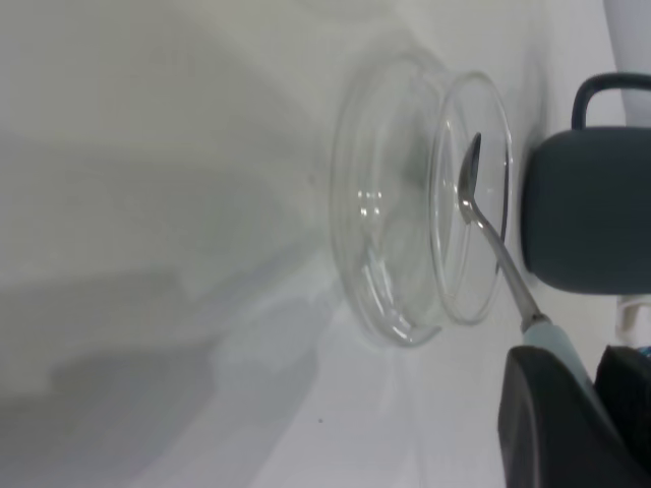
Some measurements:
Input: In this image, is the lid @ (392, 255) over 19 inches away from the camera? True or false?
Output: False
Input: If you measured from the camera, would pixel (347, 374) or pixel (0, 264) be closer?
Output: Pixel (0, 264)
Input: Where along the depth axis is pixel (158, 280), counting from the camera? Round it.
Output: 5 inches
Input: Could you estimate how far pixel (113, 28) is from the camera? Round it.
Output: 4 inches
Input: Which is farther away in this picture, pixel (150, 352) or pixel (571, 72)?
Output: Pixel (571, 72)
